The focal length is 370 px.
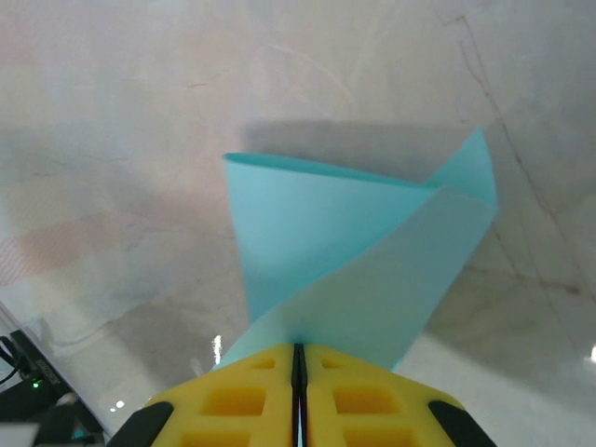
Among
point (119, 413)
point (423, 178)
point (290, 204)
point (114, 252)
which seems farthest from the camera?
point (119, 413)

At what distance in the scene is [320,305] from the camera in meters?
0.087

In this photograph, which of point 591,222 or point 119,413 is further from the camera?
point 119,413

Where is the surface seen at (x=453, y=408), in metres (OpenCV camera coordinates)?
(0.027, 0.030, 0.060)

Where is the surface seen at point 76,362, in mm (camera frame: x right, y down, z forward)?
(-194, 123, 324)

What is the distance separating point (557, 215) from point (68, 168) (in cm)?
22.5

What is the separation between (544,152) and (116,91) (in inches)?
5.98

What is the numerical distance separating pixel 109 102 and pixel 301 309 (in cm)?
13.0

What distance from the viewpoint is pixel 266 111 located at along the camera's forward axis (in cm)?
10.6

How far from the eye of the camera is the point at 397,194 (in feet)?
0.278

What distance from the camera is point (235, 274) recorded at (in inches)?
5.51

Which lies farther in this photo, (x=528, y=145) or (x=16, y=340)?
(x=16, y=340)

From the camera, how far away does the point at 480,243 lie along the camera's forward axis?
0.081m

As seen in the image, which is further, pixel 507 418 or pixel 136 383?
pixel 136 383

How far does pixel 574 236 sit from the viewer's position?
0.229 feet

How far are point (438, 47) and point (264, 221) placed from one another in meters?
0.066

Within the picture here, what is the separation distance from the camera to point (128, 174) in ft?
0.543

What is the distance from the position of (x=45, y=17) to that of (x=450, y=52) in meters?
0.185

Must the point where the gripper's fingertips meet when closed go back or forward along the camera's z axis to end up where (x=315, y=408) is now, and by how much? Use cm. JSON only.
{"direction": "back", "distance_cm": 3.2}

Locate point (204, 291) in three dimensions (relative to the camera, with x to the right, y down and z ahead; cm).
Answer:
(-3.8, 2.8, 15.7)

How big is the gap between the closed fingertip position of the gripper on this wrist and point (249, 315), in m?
0.051

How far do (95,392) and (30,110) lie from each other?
0.786ft

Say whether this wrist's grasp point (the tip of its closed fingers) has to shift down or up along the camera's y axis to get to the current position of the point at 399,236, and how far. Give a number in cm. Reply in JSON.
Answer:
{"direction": "up", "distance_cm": 3.3}

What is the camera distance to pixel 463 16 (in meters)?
0.070

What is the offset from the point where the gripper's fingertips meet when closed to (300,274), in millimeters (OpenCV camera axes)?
(1, -20, 17)

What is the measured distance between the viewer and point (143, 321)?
20.7 cm

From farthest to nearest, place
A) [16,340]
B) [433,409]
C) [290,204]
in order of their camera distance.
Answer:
[16,340] > [290,204] > [433,409]
